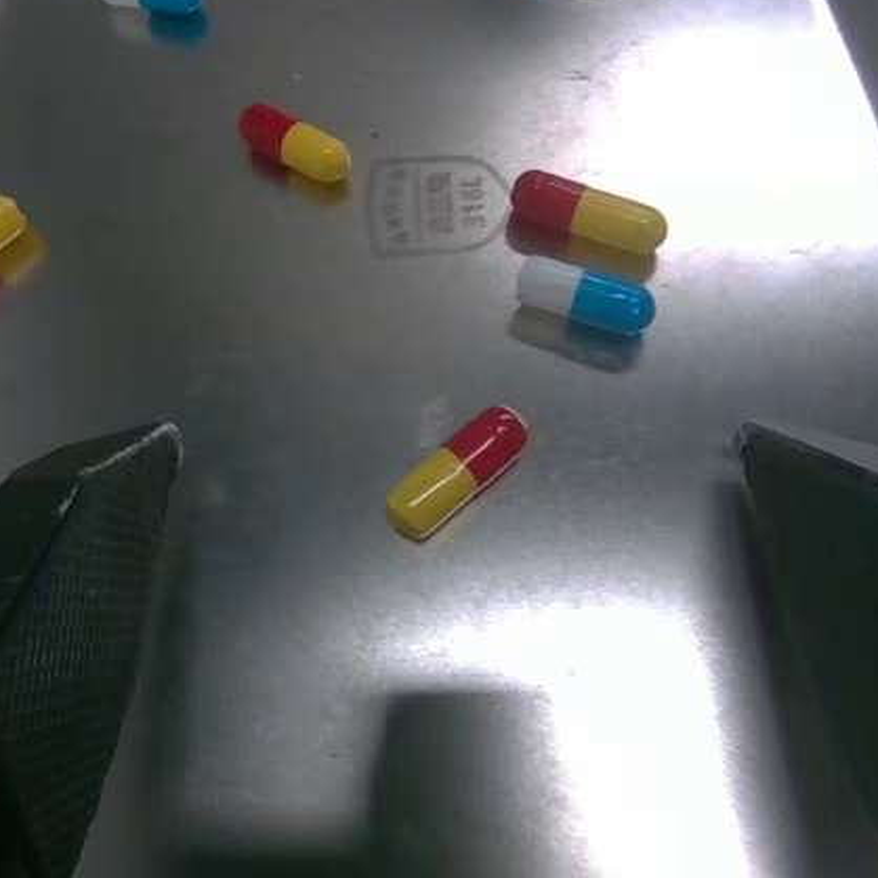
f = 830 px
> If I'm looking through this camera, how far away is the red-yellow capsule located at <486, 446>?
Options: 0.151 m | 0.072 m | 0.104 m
0.104 m
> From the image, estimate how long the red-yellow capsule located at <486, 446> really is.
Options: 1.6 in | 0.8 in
0.8 in
